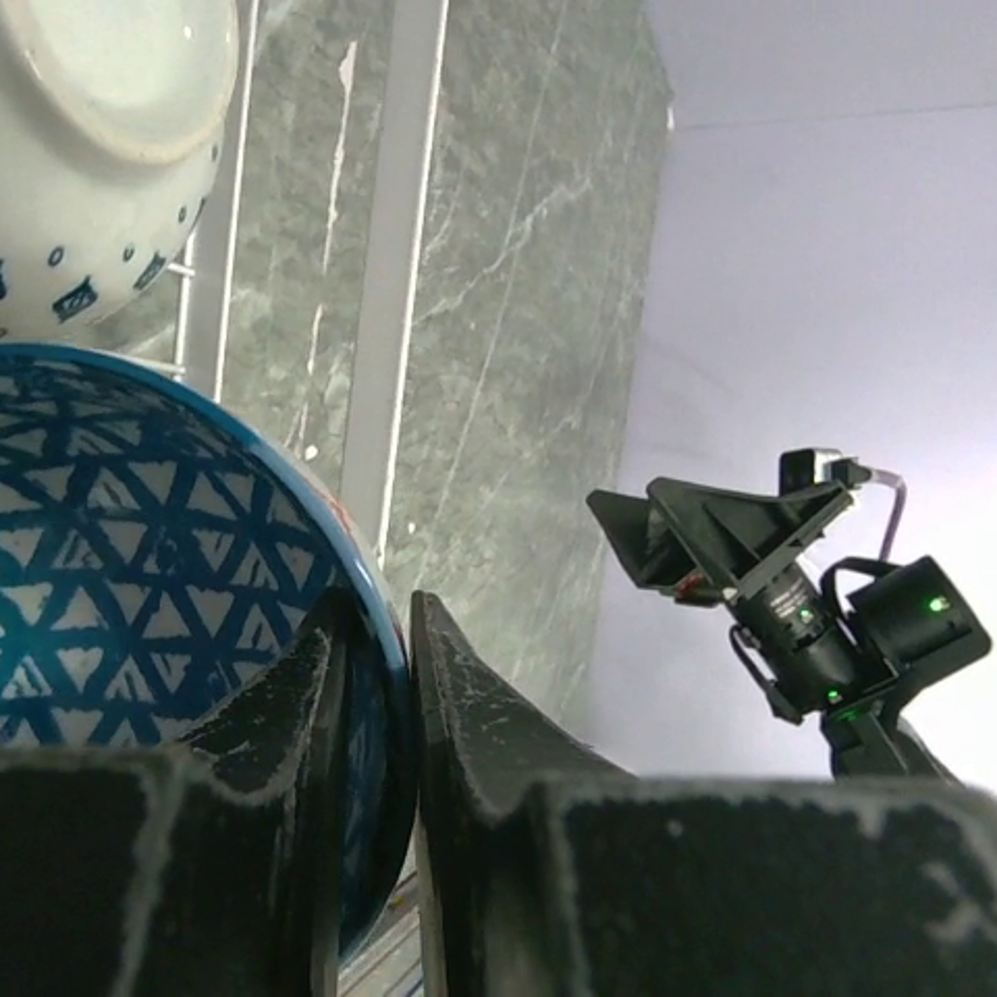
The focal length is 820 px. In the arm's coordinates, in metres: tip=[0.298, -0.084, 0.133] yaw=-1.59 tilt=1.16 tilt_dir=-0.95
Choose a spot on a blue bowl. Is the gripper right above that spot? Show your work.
Blue bowl: pixel (40, 549)
Where the gripper would land: (242, 571)
Gap right in the image: about -0.016 m
Gap up in the image: about 0.003 m
Image right, in the arm's axes = (cos(yaw), sin(yaw)) = (cos(-1.59), sin(-1.59)) = (-0.019, -1.000)
Image up, in the arm's axes = (-sin(yaw), cos(yaw)) = (1.000, -0.019)
Move = gap right * image right + gap up * image up = -0.016 * (-0.019, -1.000) + 0.003 * (1.000, -0.019) = (0.003, 0.016) m
Target = tip + move = (0.298, -0.084) + (0.003, 0.016) = (0.301, -0.068) m
Distance to move = sqrt(0.003^2 + 0.016^2) = 0.016 m
Lined up (within 0.02 m)? 0.016 < 0.02, so yes
